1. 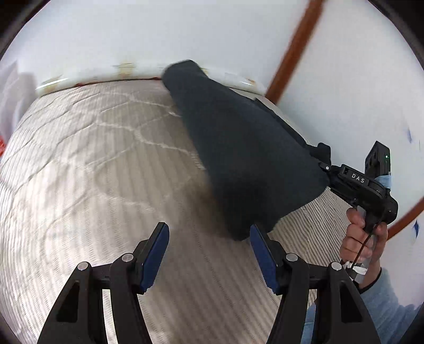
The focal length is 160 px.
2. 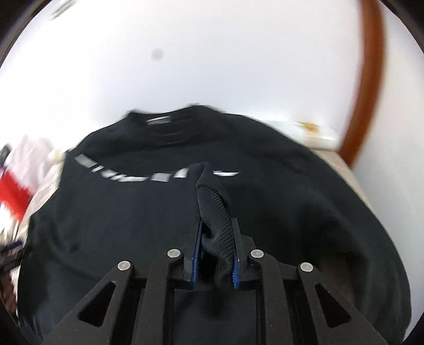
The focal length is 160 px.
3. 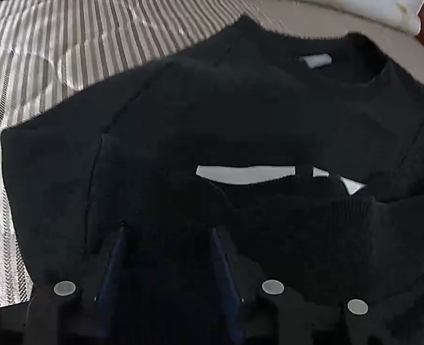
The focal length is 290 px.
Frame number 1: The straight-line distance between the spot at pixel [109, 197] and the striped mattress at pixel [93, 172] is 5 cm.
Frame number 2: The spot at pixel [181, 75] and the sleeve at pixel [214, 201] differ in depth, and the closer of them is the sleeve at pixel [214, 201].
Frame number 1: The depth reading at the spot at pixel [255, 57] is 50 cm.
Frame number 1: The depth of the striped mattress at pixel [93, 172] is 17 cm.
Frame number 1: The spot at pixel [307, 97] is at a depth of 56 cm.
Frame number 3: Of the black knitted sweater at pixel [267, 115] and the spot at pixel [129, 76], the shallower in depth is the spot at pixel [129, 76].
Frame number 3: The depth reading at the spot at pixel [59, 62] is 19 cm.
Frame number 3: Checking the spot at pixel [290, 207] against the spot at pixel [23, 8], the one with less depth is the spot at pixel [290, 207].
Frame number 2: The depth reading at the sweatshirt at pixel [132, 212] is 18 cm.
